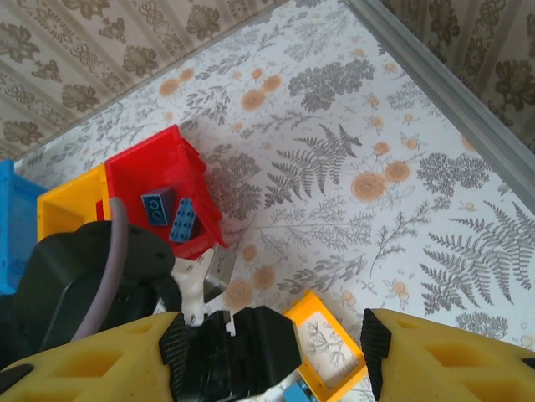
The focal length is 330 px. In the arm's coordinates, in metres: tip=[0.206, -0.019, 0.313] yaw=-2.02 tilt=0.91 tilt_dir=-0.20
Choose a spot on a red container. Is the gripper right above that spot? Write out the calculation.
Red container: pixel (150, 167)
Going straight down, the gripper lands at: (355, 342)
Error right in the picture: about -0.269 m
Error up in the picture: about 0.250 m
Picture right, in the arm's axes = (cos(yaw), sin(yaw)) = (cos(-2.02), sin(-2.02)) = (-0.434, -0.901)
Picture up, in the arm's axes = (-sin(yaw), cos(yaw)) = (0.901, -0.434)
Move = error right * picture right + error up * picture up = -0.269 * (-0.434, -0.901) + 0.250 * (0.901, -0.434) = (0.342, 0.134) m
Target = tip + move = (0.206, -0.019) + (0.342, 0.134) = (0.548, 0.115) m
Length of the move = sqrt(0.342^2 + 0.134^2) = 0.367 m
Lined up (within 0.02 m)? 0.367 >= 0.02, so no
